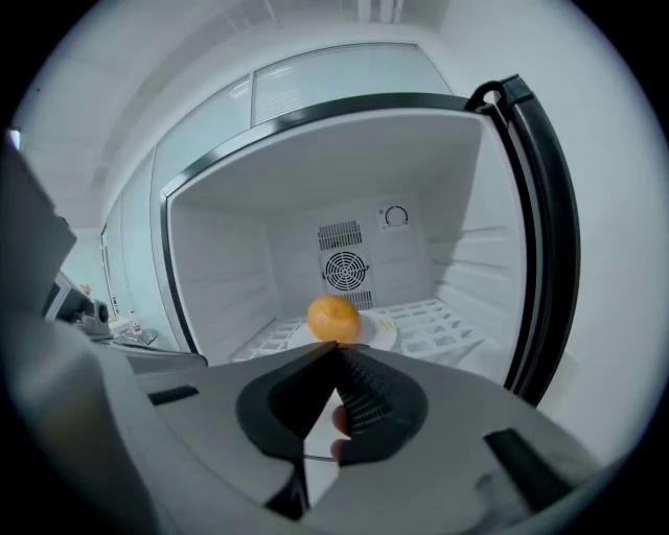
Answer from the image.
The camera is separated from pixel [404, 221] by 29 centimetres.
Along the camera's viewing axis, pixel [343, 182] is 21 centimetres out.
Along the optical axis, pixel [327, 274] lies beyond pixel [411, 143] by 19 centimetres.
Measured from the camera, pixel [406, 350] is 16 centimetres away.
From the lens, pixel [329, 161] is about 15 centimetres away.
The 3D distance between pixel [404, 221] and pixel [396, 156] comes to 16 centimetres.
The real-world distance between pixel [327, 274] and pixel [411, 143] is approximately 26 centimetres.
